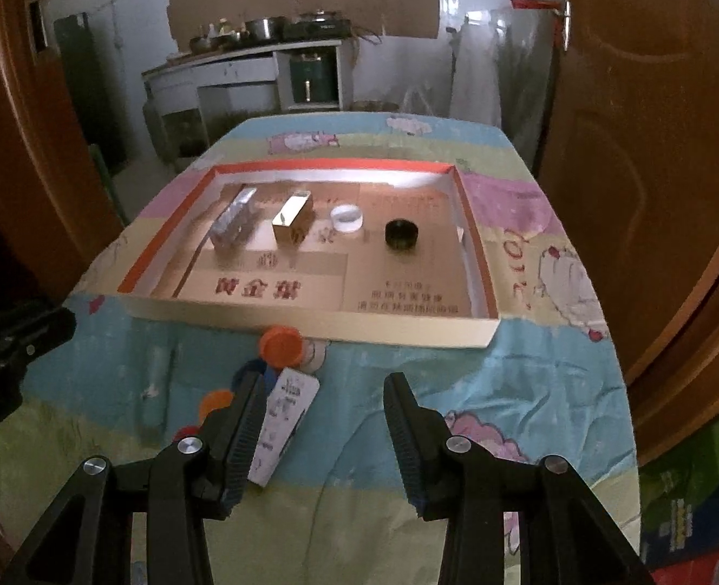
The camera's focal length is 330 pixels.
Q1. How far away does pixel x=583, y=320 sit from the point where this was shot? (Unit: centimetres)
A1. roughly 24.6 cm

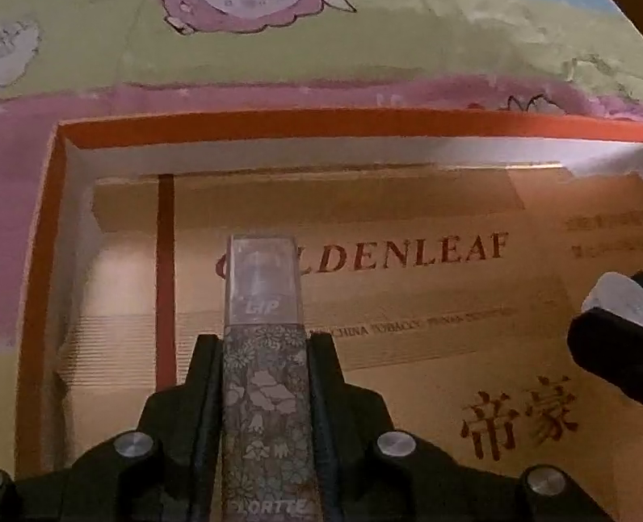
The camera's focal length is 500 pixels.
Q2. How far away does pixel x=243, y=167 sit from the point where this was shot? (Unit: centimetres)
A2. roughly 18.7 cm

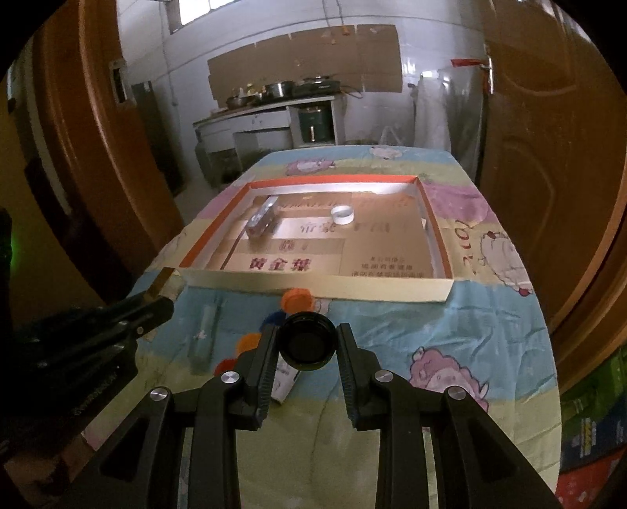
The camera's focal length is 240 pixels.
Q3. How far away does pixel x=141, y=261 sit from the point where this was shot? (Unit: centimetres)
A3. roughly 32.9 cm

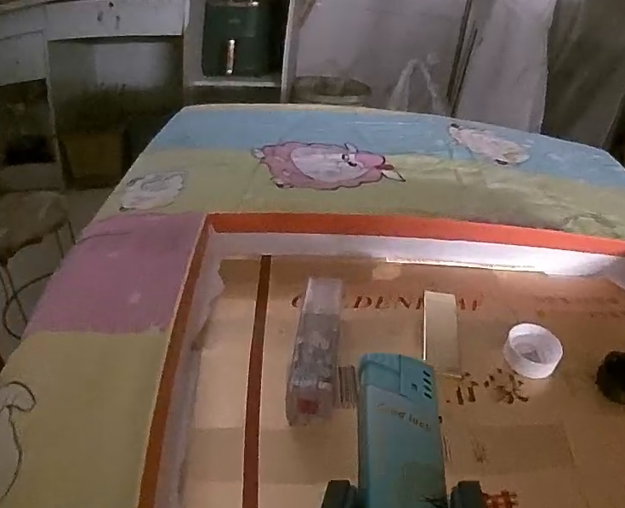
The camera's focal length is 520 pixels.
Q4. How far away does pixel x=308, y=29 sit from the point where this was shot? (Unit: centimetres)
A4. roughly 190.7 cm

